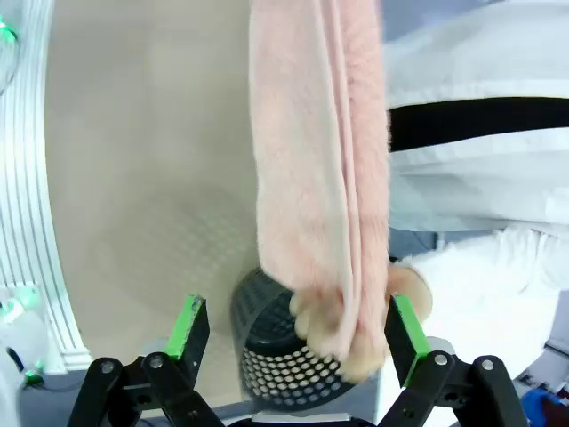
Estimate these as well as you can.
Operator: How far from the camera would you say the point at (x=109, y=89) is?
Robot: 47.5 centimeters
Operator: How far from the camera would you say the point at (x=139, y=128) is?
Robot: 50.6 centimeters
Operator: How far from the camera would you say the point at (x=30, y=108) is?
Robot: 53.1 centimeters
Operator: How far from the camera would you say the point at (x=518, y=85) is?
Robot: 31.3 centimeters
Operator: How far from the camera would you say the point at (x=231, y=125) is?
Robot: 56.1 centimeters
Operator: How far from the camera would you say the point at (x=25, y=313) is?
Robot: 54.6 centimeters
